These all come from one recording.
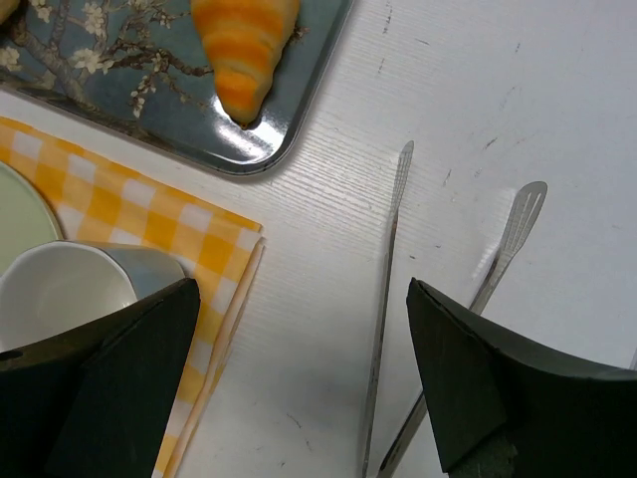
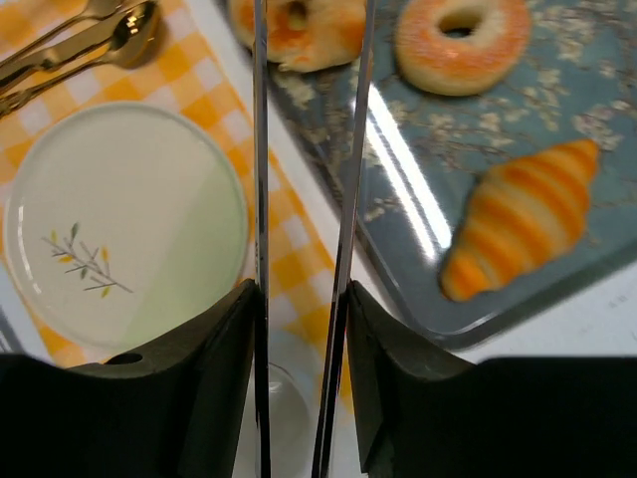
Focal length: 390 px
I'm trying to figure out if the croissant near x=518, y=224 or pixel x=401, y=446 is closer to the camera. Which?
pixel x=401, y=446
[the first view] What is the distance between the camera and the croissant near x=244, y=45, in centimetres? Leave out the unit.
27.2
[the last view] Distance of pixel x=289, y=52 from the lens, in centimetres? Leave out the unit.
29.6
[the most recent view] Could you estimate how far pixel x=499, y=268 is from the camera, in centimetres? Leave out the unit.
28.3
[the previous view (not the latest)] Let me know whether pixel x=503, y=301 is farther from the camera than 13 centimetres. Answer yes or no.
yes
